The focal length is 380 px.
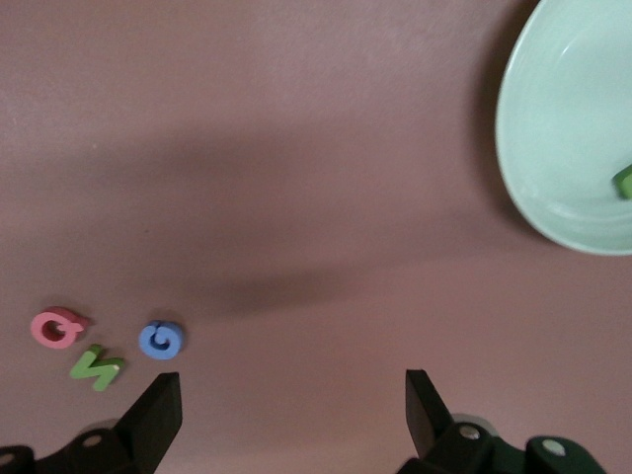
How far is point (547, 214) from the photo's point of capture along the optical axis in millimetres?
260

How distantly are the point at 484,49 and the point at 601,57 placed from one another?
0.074 metres

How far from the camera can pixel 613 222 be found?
27.0 cm

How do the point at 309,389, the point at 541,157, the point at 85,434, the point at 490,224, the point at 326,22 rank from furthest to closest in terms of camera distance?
the point at 309,389 > the point at 490,224 > the point at 541,157 > the point at 326,22 > the point at 85,434

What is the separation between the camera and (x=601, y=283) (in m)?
0.299

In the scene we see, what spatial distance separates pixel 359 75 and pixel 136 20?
13.7 cm

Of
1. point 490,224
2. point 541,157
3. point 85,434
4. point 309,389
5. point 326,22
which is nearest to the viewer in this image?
point 85,434

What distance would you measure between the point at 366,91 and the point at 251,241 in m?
0.128

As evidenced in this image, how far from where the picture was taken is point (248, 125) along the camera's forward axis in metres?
0.247

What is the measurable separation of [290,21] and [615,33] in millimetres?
199

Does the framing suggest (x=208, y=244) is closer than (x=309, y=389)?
Yes

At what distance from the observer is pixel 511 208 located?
274 mm

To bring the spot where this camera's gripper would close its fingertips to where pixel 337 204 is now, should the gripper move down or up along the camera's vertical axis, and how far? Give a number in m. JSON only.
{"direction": "up", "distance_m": 0.083}

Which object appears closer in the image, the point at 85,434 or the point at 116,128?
the point at 85,434

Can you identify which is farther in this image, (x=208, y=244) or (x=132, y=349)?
(x=132, y=349)

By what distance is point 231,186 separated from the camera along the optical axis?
0.260m

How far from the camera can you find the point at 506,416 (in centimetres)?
34.4

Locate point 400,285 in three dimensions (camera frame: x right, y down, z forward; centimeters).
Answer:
(6.3, 3.6, 29.3)

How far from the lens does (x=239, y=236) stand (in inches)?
10.75

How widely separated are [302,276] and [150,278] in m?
0.113

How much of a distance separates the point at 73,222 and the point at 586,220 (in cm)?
36.1

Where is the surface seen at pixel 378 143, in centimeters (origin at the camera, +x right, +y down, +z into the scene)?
(4.0, -6.3, 25.5)

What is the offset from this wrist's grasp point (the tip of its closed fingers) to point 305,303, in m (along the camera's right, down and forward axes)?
(0.001, -0.010, 0.131)

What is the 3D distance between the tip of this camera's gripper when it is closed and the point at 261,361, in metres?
0.158

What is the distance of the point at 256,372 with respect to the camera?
31.6cm

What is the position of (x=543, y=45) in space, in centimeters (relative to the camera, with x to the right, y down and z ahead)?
(13.8, -11.8, 23.2)

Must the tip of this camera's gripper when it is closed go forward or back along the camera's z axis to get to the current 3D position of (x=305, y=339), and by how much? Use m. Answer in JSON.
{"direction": "forward", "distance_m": 0.142}
